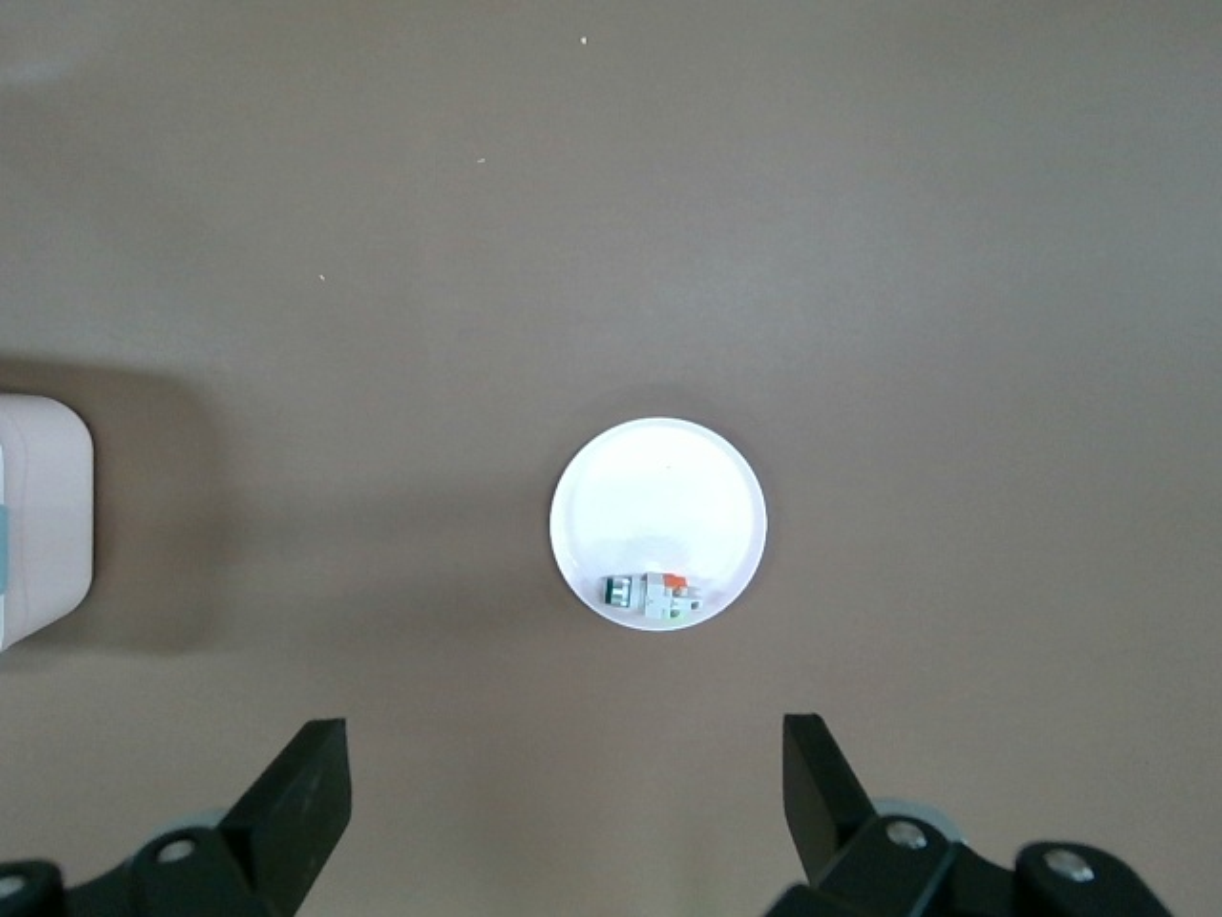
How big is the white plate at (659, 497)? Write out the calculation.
Real size ≈ 18.5 cm
Opposite edges: (550, 524), (766, 524)
Apparent size = 766 - 550 = 216 px
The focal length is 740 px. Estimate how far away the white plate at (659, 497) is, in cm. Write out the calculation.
Depth = focal length × real size / apparent size = 740 × 18.5 / 216 = 63.4 cm
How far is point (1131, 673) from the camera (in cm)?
65.9
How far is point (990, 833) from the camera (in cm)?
67.8
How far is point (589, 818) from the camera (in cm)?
67.9
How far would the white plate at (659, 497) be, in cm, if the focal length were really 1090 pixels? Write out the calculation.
Depth = focal length × real size / apparent size = 1090 × 18.5 / 216 = 93.4 cm
